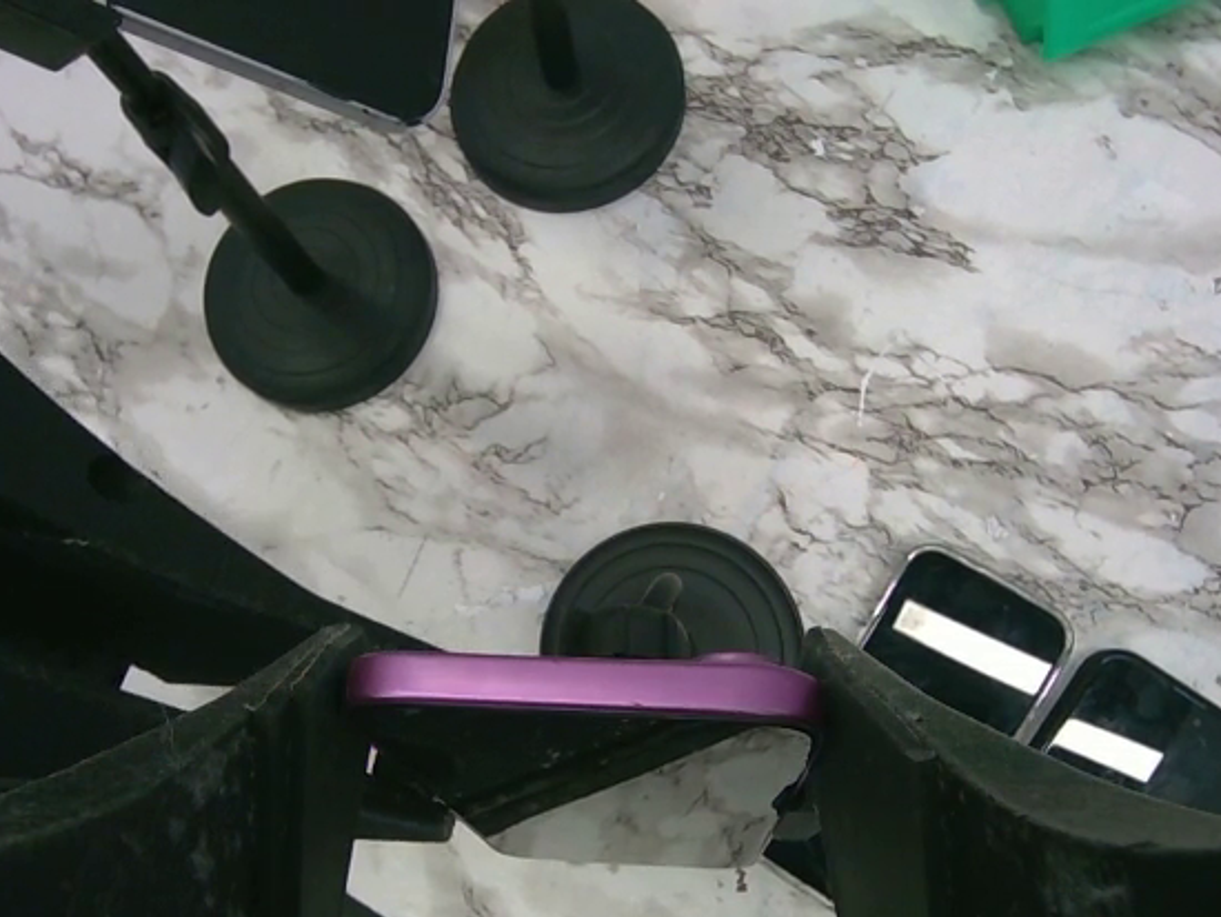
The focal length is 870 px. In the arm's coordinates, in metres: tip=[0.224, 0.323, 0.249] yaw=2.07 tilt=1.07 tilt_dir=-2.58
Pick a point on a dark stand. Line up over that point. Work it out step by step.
Dark stand: pixel (564, 94)
Where the gripper would land: (585, 653)
Error right in the picture ≈ -0.040 m
Error up in the picture ≈ 0.268 m
Picture right, in the arm's axes = (cos(yaw), sin(yaw)) = (cos(2.07), sin(2.07)) = (-0.479, 0.878)
Picture up, in the arm's axes = (-sin(yaw), cos(yaw)) = (-0.878, -0.479)
Move = error right × picture right + error up × picture up = -0.040 × (-0.479, 0.878) + 0.268 × (-0.878, -0.479) = (-0.216, -0.163) m
Goal = tip + move = (0.224, 0.323) + (-0.216, -0.163) = (0.008, 0.160) m
Distance to move = √((-0.216)² + (-0.163)²) = 0.271 m
Already lined up (within 0.02 m)? 0.271 ≥ 0.02, so no
